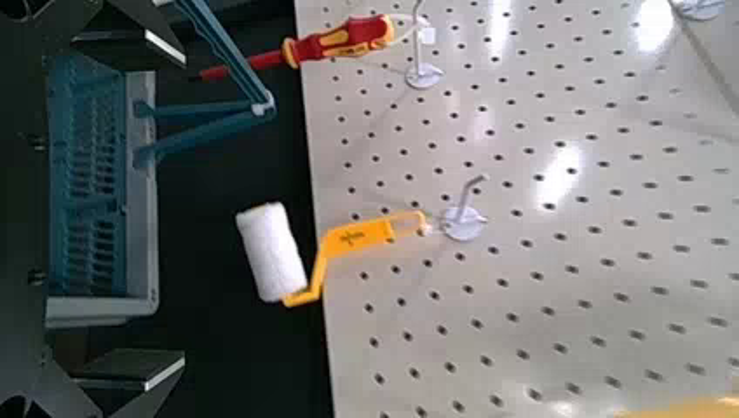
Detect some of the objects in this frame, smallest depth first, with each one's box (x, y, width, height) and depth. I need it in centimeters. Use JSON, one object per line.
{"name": "white perforated pegboard", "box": [302, 0, 437, 418], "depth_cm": 30.4}
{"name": "teal gray plastic basket", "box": [47, 54, 80, 242], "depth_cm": 31.5}
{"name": "yellow paint roller", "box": [235, 204, 196, 103], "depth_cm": 31.7}
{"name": "red yellow screwdriver", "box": [190, 14, 206, 68], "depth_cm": 33.2}
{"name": "white pegboard hook", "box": [443, 174, 47, 66], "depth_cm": 33.8}
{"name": "white pegboard hook", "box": [406, 0, 38, 89], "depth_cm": 40.6}

